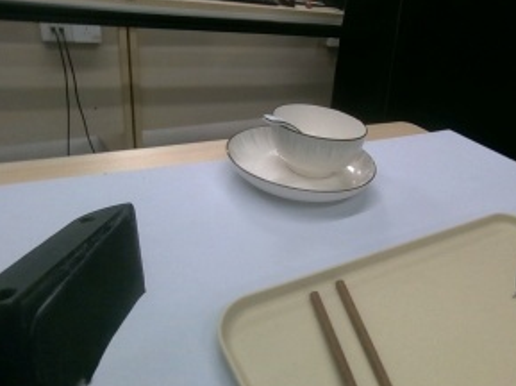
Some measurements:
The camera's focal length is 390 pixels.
I need to know which of the chopstick @ [320, 311] and the spoon is farther from the camera. Answer: Farther: the spoon
Compute the depth of the tray in camera coordinates. Answer in mm. Answer: Depth: 285 mm.
How wide do my fingers need to spread to hold the bowl, in mm? Answer: Approximately 101 mm.
I need to know which of the plate @ [252, 154] and the bowl is farther from the camera. Answer: The more distant is the plate.
